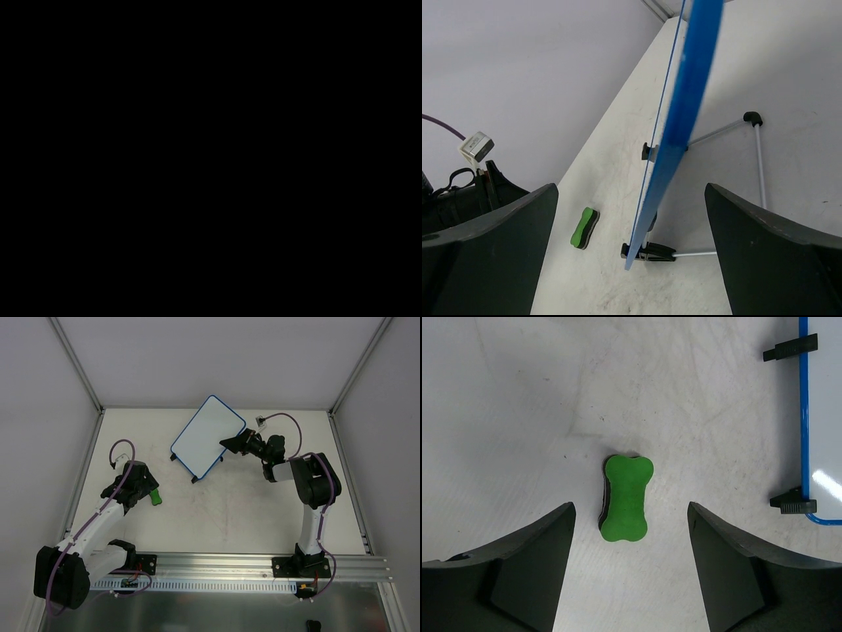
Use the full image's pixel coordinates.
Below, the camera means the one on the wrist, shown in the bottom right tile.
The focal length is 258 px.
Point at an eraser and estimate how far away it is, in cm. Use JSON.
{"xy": [626, 499], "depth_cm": 20.8}
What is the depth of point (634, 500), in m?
0.211
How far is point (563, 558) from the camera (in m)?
0.130
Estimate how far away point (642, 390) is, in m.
0.214
